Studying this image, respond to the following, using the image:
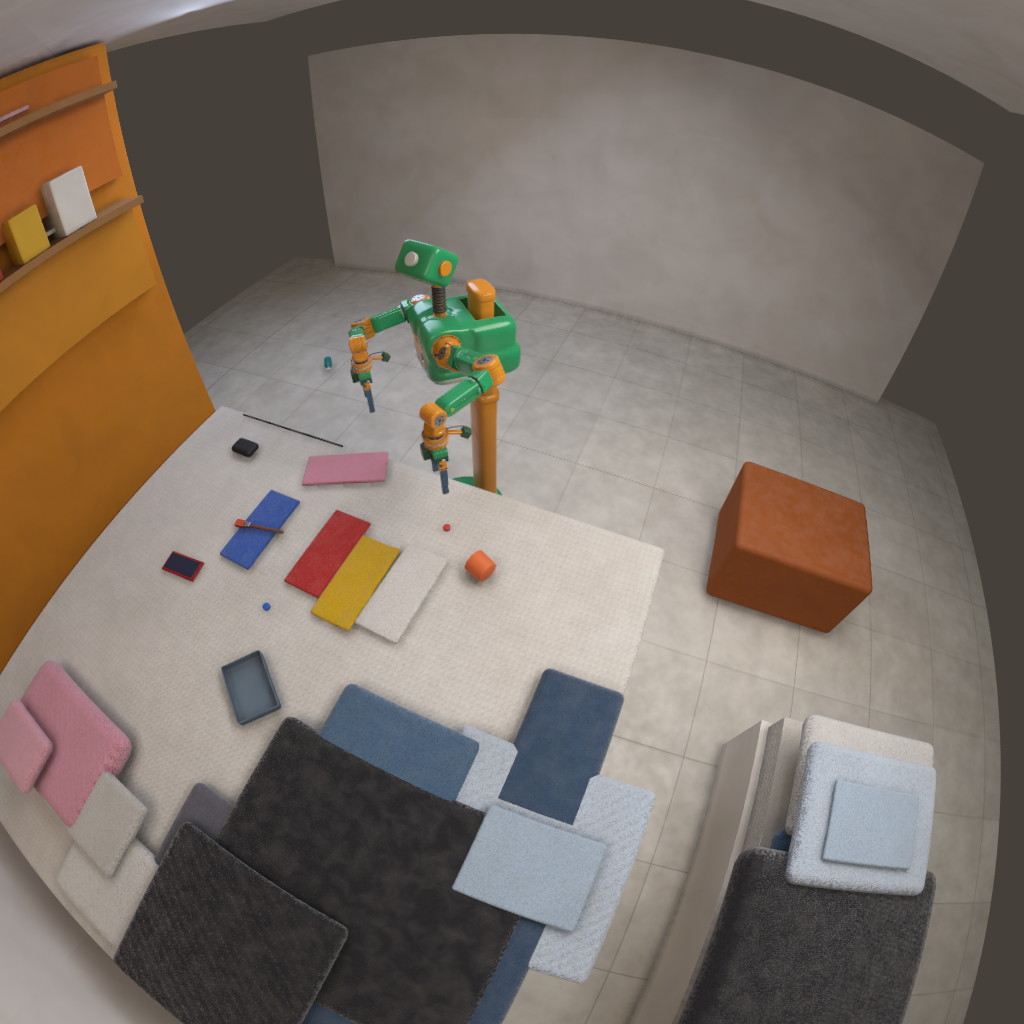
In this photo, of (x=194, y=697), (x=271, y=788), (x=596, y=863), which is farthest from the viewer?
(x=194, y=697)

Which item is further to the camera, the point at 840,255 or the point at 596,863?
the point at 840,255

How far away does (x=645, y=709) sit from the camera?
1879 millimetres

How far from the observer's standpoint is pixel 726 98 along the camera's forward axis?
2242mm

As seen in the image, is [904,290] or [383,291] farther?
[383,291]

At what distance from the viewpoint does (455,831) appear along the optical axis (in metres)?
0.941

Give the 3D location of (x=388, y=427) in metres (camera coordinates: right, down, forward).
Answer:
(-0.732, -0.501, 2.888)

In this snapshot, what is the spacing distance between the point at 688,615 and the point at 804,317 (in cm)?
259.6

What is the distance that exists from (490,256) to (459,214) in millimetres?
454

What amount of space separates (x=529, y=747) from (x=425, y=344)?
1160mm

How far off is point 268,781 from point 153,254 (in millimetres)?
2637

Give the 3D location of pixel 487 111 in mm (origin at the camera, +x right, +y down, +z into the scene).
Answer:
(-181, -2955, 2878)

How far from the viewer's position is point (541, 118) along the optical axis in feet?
9.215

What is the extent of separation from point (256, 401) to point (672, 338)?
3123mm

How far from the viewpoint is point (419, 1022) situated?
64.3 centimetres

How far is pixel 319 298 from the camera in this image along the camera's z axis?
399.6 cm

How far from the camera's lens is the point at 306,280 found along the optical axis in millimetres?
4270

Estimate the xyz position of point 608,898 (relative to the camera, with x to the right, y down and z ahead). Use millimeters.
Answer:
(211, 843, 855)

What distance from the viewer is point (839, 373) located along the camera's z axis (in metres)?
3.324

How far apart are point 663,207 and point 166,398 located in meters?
3.527

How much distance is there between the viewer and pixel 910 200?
2.130 meters

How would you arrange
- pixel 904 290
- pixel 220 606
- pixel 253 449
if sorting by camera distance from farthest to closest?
pixel 904 290 > pixel 253 449 > pixel 220 606

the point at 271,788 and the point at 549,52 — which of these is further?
the point at 549,52
